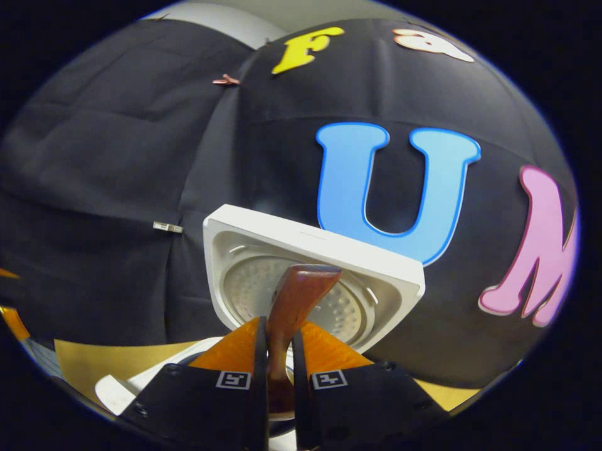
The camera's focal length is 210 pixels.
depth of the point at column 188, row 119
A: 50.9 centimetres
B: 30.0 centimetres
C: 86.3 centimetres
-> A
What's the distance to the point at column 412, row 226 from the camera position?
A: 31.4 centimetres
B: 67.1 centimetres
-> A
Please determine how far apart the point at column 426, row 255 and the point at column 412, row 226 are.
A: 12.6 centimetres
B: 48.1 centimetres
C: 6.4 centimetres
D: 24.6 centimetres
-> C
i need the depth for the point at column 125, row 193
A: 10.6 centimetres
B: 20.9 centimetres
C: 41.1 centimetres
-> C
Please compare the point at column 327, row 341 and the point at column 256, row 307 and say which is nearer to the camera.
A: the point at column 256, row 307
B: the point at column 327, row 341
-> B
